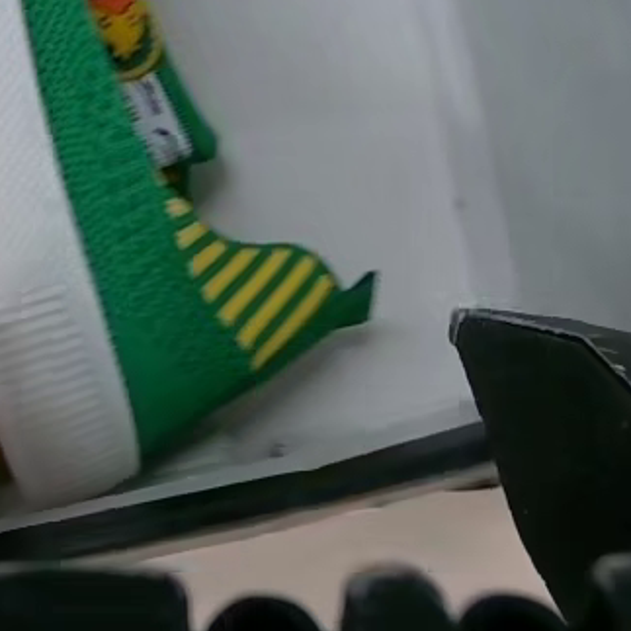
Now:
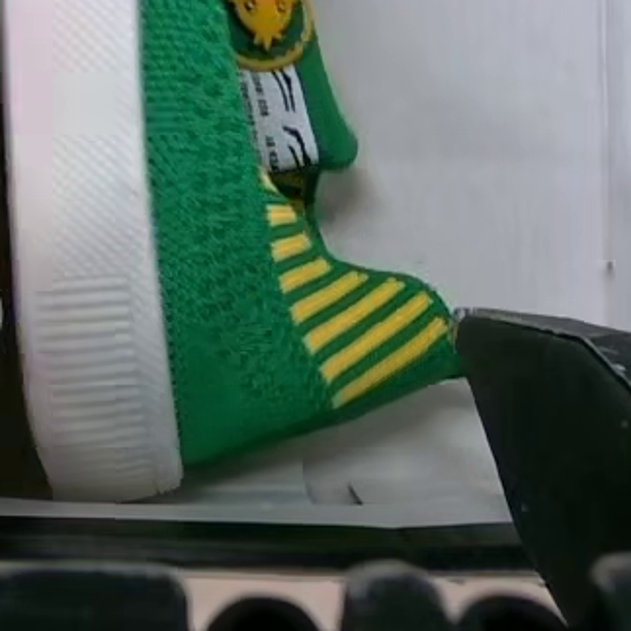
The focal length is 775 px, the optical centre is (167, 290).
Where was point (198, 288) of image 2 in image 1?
moved
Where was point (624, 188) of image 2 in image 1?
[454, 134]
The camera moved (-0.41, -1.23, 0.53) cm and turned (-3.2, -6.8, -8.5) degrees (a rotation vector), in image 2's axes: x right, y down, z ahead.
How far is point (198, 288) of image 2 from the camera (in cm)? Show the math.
In image 1: it moved, so can't triangulate
Depth by eye ≈ 10.8 cm
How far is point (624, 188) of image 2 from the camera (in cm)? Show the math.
In image 1: (454, 134)
Lens distortion: small
Without the rotation = (454, 134) rotated by (3.2, 6.8, 8.5) degrees = (593, 133)
Disparity in y = 133 - 188 = -55 px
Pixels from centre = 133 - 290 = -157 px
Depth = (focal length * move down - pixels from centre * move ahead) / disparity = (775 * (-1.23) - (-157) * 0.53) / (-55) = (-953.25 - (-83.21)) / (-55) = -870.04 / (-55) = 15.8 cm
